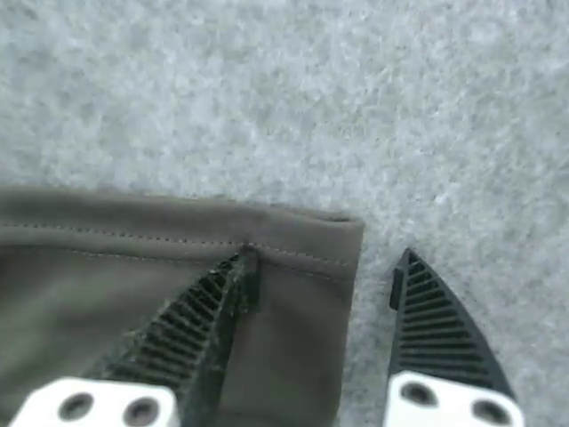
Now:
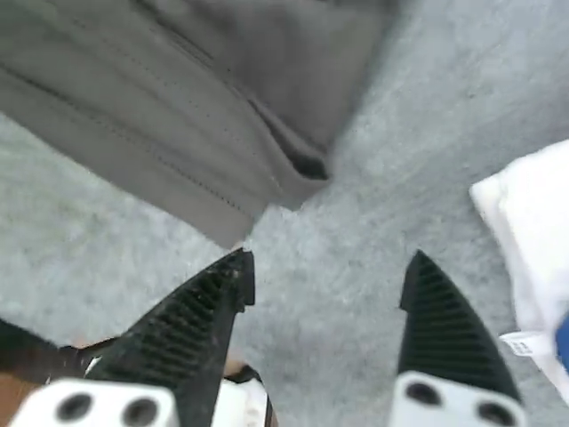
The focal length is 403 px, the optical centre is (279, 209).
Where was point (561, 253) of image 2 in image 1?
out of view
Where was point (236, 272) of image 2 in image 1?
on the gripper
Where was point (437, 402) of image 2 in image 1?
on the gripper
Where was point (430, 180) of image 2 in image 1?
out of view
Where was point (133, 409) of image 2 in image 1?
on the gripper
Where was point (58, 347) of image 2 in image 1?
out of view
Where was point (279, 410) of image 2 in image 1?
out of view
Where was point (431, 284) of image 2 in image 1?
on the gripper
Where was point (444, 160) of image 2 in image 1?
out of view
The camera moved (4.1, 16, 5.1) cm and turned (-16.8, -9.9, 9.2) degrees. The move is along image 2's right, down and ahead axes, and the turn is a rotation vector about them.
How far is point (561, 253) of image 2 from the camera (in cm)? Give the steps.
Same point in image 1: out of view, so can't triangulate
Depth ≈ 13.7 cm
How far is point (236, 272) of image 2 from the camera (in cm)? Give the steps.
Same point in image 1: it moves with the camera, so can't triangulate
Depth ≈ 11.9 cm
